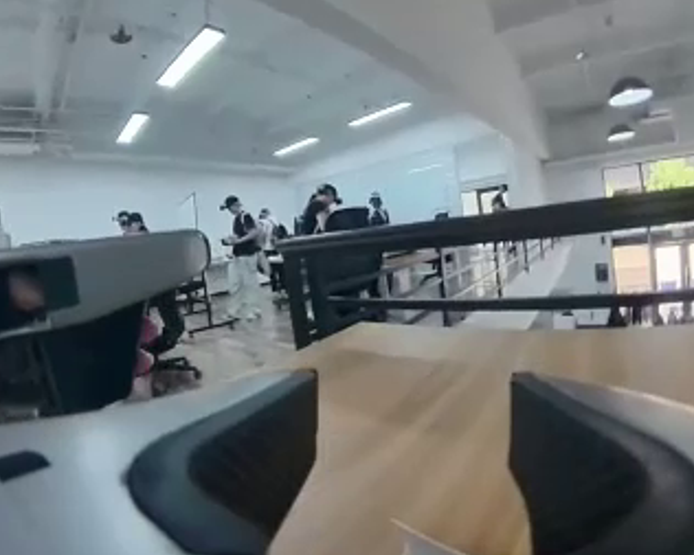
Looking at this photo, is point (451, 205) farther from the camera than point (260, 47)? Reply YES or NO.
YES
Estimate the true distance between point (420, 5) and point (260, 47).
276 cm
Can you tell how far point (350, 490) is from the camera?
33 cm
Estimate the distance between the camera and point (394, 391).
53 cm
